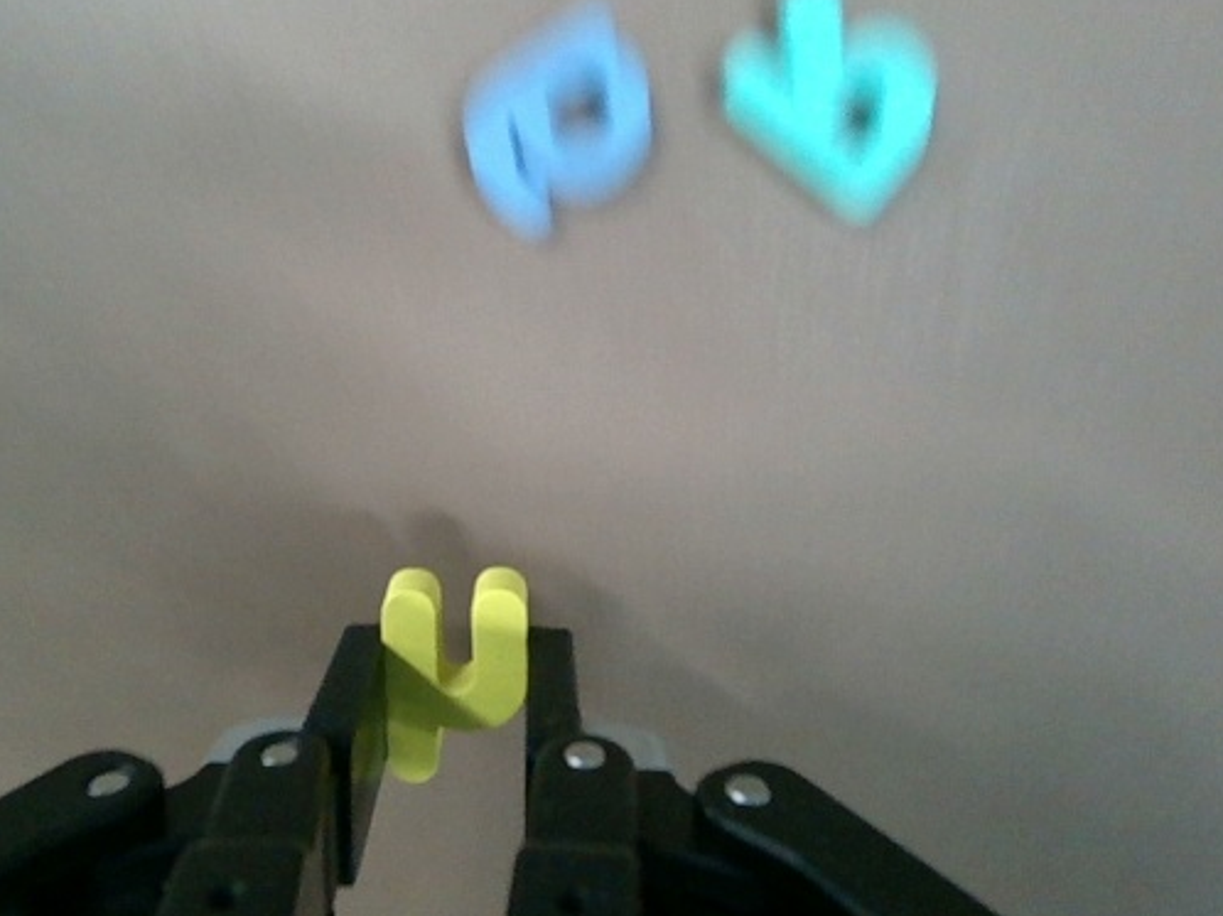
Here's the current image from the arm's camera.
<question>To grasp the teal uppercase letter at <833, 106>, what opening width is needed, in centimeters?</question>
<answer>That'd be about 3.4cm.</answer>
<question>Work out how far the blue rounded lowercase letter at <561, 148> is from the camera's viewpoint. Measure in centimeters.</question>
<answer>Roughly 16.8cm.</answer>
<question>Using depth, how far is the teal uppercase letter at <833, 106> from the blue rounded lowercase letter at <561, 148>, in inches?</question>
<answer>roughly 1.9in</answer>
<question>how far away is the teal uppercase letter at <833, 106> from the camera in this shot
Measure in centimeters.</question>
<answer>Its depth is about 16.5cm.</answer>
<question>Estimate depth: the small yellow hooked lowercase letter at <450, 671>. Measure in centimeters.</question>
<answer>15.6cm.</answer>
